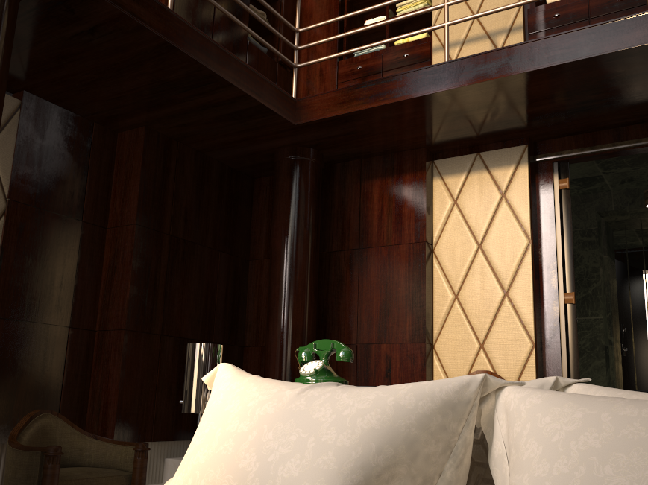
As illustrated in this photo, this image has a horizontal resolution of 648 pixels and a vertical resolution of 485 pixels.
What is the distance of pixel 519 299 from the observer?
3706 millimetres

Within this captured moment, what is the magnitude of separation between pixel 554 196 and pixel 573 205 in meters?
1.50

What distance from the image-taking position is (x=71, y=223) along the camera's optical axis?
3.73 meters

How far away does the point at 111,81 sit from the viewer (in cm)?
344

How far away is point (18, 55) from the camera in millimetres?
3210

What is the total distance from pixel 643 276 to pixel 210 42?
3.80 metres

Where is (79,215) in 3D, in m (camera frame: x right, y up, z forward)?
(-1.39, 0.15, 3.78)

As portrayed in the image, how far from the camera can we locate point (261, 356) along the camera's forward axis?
14.6 ft

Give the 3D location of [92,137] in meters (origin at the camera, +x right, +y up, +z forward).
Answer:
(-1.37, 0.62, 3.93)

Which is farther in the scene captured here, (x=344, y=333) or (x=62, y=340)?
(x=344, y=333)

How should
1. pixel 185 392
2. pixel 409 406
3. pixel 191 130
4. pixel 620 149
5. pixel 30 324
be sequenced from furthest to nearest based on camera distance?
pixel 191 130 > pixel 620 149 > pixel 30 324 > pixel 185 392 > pixel 409 406

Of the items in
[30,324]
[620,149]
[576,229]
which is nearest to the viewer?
[30,324]

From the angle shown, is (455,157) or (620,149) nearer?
(620,149)

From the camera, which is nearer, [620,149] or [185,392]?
[185,392]

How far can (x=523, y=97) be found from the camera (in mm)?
3447

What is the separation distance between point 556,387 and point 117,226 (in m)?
3.15

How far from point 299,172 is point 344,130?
1.40ft

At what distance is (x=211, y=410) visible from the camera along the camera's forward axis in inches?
39.7

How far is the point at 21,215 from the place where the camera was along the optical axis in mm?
3472

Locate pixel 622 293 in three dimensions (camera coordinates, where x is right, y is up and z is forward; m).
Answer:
(2.36, -0.40, 5.21)

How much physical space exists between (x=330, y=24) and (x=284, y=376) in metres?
2.66

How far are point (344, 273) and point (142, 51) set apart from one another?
1.85 meters

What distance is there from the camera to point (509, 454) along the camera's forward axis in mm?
815
